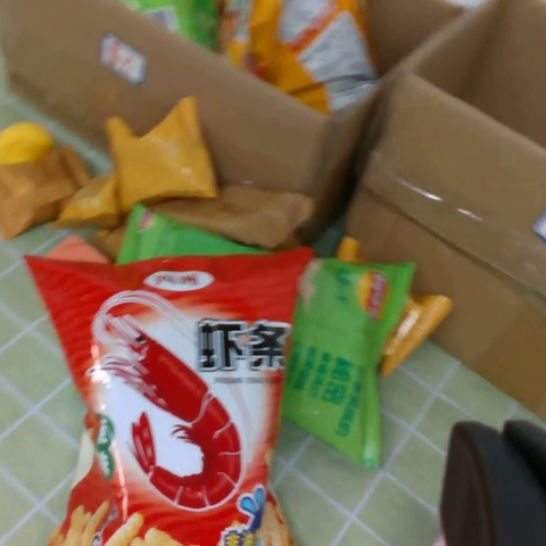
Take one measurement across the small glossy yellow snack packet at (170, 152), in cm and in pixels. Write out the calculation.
Physical size ≈ 6.5 cm
Endpoints: (117, 162), (205, 146)
Size in the image = √((205 − 117)² + (162 − 146)²) = 89 px
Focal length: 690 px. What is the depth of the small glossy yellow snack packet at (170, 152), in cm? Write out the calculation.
Depth = focal length × physical size / size in the image = 690 × 6.5 / 89 = 50.4 cm
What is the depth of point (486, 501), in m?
0.09
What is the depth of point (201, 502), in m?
0.35
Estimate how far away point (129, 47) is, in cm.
48.0
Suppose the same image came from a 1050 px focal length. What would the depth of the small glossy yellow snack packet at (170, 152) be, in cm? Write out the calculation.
Depth = focal length × physical size / size in the image = 1050 × 6.5 / 89 = 76.7 cm
